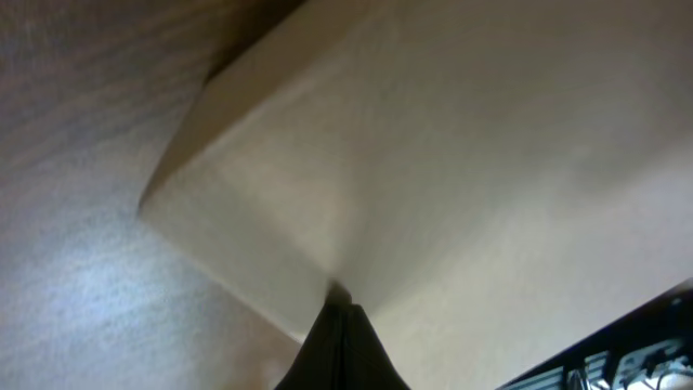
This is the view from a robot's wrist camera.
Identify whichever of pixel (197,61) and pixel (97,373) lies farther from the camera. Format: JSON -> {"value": "pixel (97,373)"}
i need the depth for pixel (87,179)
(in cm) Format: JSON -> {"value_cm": 16.7}
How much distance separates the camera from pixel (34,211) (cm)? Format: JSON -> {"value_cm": 16.9}
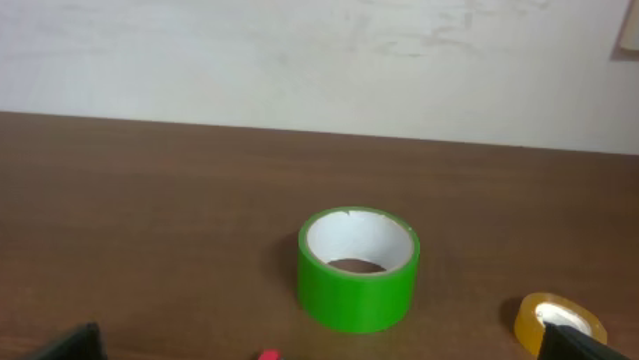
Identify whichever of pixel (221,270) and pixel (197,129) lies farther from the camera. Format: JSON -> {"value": "pixel (197,129)"}
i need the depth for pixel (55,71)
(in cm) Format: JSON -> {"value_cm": 61.8}
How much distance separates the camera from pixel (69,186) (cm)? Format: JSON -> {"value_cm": 47.5}
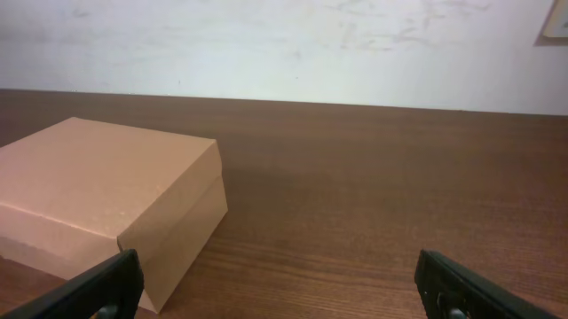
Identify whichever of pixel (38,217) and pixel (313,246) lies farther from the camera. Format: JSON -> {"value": "pixel (313,246)"}
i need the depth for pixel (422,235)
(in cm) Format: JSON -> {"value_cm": 31.2}
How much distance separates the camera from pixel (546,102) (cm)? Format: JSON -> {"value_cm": 54.0}
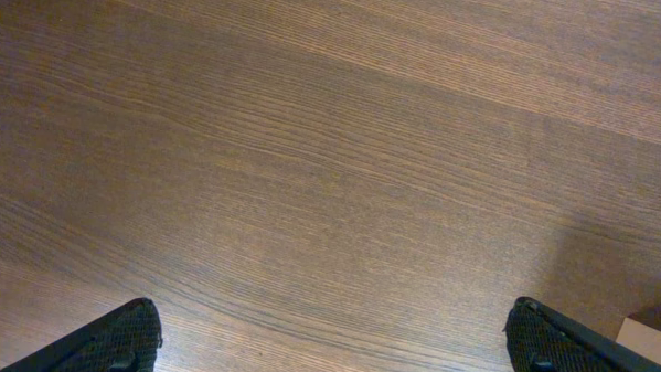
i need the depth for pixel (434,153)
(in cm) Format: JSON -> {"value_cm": 34.1}
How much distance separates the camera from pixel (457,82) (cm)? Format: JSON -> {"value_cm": 34.4}
